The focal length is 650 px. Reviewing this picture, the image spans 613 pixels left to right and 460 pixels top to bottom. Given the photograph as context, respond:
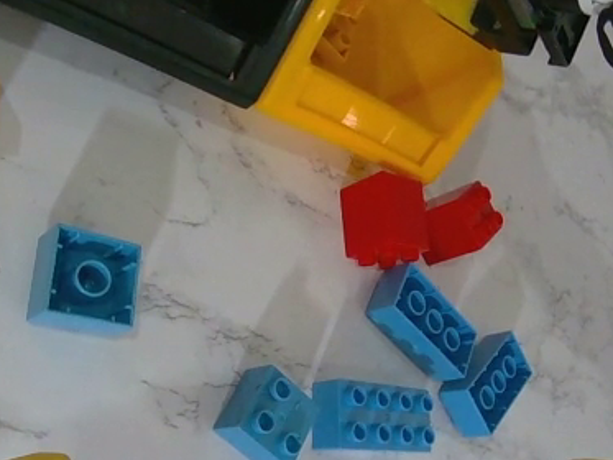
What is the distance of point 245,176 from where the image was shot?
0.311 metres

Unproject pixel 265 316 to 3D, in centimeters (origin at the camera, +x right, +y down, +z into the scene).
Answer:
(-1.9, 4.0, 29.4)

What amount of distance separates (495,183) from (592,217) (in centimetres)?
14.7

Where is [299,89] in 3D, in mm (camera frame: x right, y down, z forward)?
(-3, -61, 290)

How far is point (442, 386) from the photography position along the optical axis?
35.5cm

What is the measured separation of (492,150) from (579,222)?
0.406ft

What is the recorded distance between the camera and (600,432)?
18.43 inches

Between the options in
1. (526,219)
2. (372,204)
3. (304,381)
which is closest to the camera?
(304,381)

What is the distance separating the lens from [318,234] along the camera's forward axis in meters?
0.332

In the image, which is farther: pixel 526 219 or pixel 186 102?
pixel 526 219

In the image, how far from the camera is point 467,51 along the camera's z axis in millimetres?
355

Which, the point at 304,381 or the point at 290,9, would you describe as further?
the point at 304,381

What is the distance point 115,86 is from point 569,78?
18.24 inches

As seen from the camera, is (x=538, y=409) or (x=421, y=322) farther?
(x=538, y=409)

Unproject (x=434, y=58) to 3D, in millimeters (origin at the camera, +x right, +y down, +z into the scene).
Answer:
(71, -95, 367)

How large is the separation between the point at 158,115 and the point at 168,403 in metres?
0.125

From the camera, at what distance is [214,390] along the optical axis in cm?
26.6

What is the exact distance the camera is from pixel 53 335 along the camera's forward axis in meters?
0.230

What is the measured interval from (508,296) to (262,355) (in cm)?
21.6

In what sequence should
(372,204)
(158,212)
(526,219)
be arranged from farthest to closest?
(526,219) → (372,204) → (158,212)

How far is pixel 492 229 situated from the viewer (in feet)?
1.194

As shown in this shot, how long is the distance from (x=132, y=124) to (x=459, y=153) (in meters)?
0.241

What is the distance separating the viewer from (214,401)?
0.264 metres
